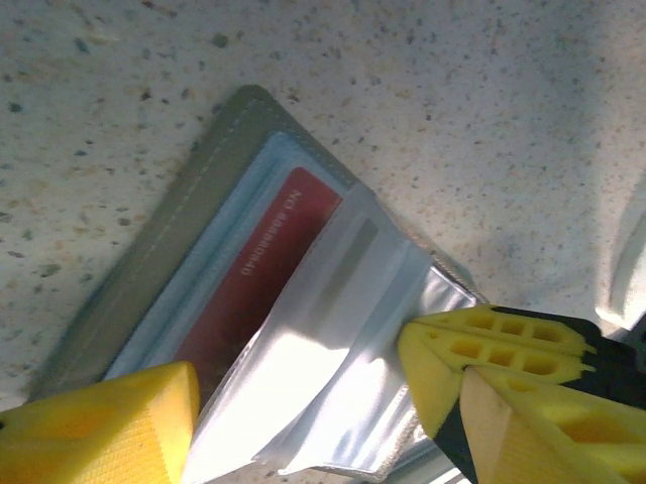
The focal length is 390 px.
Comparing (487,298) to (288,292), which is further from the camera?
(487,298)

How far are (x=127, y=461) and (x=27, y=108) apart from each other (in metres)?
0.074

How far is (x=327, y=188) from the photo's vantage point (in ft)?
0.376

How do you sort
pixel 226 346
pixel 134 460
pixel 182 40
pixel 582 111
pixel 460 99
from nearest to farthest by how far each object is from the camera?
pixel 134 460 < pixel 182 40 < pixel 226 346 < pixel 460 99 < pixel 582 111

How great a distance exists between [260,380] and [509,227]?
0.138m

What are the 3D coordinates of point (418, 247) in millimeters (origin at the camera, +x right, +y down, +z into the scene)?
(36, 2, 147)

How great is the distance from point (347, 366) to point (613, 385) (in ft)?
0.273

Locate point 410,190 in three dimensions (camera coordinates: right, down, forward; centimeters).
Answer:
(3.3, -1.9, 14.7)

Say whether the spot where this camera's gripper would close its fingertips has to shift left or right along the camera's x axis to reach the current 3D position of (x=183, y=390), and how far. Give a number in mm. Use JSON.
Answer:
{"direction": "left", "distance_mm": 32}

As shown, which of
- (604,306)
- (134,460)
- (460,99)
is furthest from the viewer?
(604,306)

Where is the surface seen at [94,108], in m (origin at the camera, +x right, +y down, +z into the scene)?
(-0.052, -0.030, 0.089)

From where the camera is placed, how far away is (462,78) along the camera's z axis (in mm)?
143

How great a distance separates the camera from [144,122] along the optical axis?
95 mm

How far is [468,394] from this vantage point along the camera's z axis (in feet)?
0.295

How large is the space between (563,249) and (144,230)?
0.222 m

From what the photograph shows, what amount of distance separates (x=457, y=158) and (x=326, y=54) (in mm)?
70

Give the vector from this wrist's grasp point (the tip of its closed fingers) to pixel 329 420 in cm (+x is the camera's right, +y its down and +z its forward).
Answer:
(0.1, 3.6, 5.9)

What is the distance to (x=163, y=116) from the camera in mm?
97

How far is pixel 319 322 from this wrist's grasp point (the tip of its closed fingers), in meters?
0.035

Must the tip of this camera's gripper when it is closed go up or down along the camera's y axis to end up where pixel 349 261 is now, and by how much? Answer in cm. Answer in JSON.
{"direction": "up", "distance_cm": 2.8}

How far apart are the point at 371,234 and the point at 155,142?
0.227 ft

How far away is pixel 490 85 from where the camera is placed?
0.151 meters

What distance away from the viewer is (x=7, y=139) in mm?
83

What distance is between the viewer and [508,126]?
0.539 feet

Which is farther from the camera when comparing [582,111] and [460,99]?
[582,111]

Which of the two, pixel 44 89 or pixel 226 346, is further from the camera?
pixel 226 346

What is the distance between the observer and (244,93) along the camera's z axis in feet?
0.344
